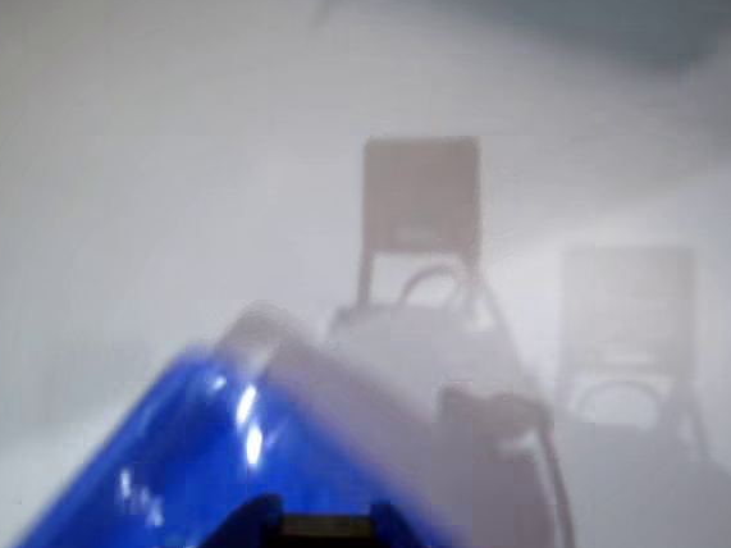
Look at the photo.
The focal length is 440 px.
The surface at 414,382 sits 20 cm from the camera.
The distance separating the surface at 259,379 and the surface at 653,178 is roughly 20 cm.
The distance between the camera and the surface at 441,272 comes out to 20 cm.
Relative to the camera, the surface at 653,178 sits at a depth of 20 cm.
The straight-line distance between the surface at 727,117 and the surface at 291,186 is 20 cm.
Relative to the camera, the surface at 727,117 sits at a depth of 20 cm.
